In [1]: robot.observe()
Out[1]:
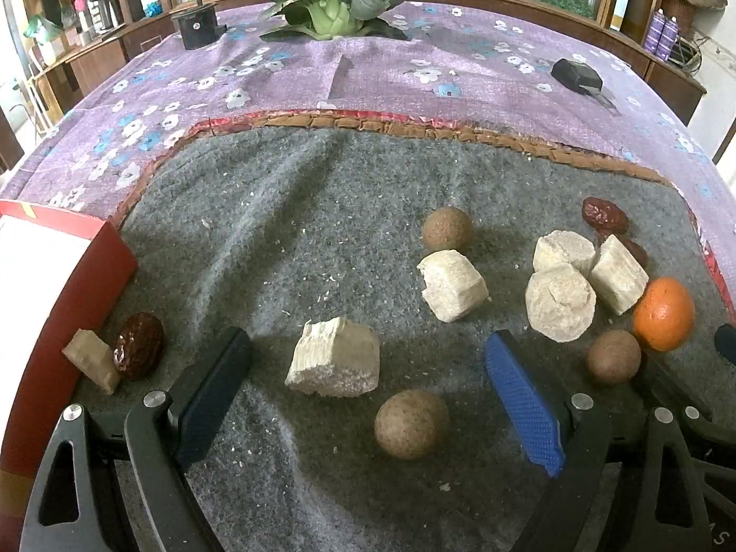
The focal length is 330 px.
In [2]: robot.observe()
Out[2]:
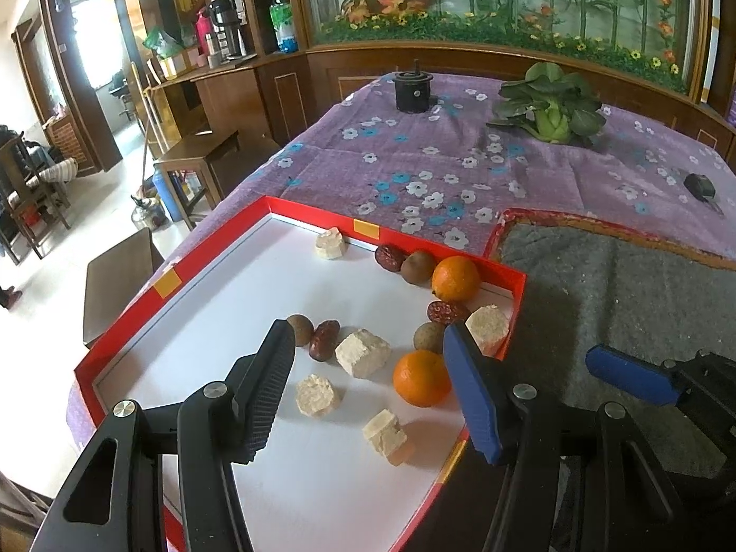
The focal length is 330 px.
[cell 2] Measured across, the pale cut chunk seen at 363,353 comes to 2.8 centimetres.
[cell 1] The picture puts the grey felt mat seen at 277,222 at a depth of 14.6 centimetres.
